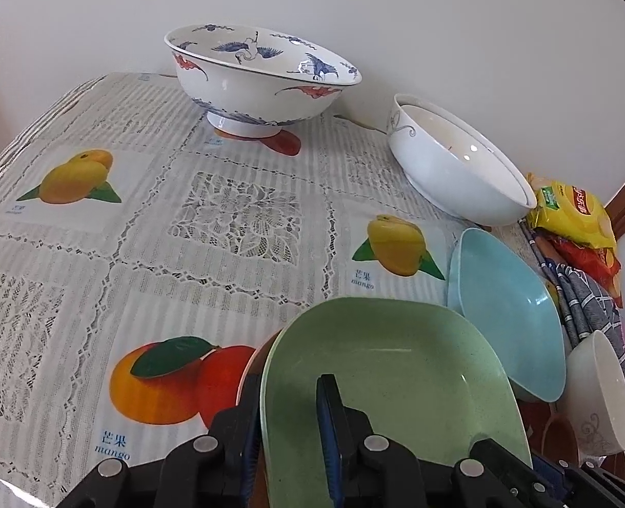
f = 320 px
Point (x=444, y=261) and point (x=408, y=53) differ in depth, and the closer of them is point (x=444, y=261).
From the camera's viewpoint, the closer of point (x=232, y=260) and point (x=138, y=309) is point (x=138, y=309).
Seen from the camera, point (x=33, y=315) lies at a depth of 11.4 centimetres.
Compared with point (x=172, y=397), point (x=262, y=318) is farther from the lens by 4.3 centimetres.
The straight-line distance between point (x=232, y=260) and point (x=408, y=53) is 35.6 centimetres.
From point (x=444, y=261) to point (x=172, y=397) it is 22.7 centimetres.
